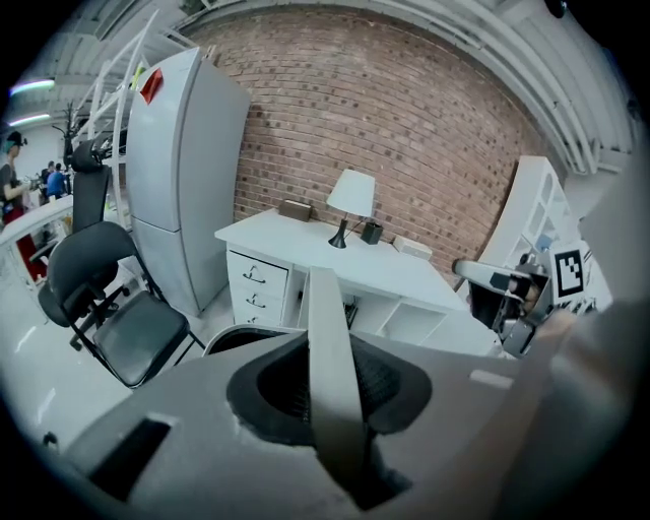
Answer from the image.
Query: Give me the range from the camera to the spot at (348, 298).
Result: approximately 1.278 m
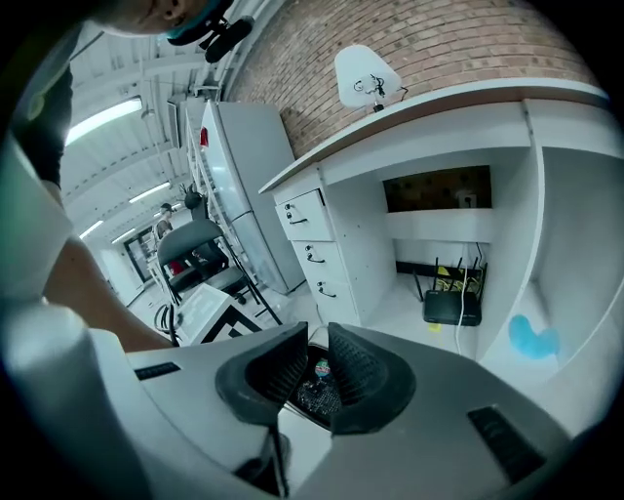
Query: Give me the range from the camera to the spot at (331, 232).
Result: approximately 0.497 m
